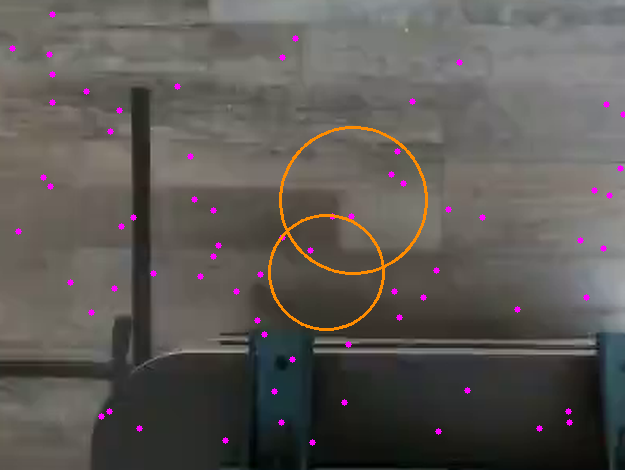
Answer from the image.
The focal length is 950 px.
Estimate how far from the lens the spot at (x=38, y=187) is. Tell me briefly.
It's roughly 102.6 cm from the lens.
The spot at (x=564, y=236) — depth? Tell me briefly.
Roughly 97.2 cm from the viewpoint.
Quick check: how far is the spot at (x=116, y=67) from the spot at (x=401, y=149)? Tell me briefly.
About 31.0 cm.
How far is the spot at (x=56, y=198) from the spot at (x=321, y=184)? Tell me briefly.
Somewhere around 27.8 cm.
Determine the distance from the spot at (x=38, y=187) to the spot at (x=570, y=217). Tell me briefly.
Close to 55.6 cm.
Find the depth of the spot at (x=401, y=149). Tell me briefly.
It's about 98.7 cm away.
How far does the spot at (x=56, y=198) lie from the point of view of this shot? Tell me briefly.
Roughly 102.4 cm from the viewpoint.
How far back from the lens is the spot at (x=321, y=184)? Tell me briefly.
Estimated at 99.6 cm.
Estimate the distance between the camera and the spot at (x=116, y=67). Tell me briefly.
Somewhere near 101.6 cm.
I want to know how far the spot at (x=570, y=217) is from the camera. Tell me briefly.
97.1 cm.
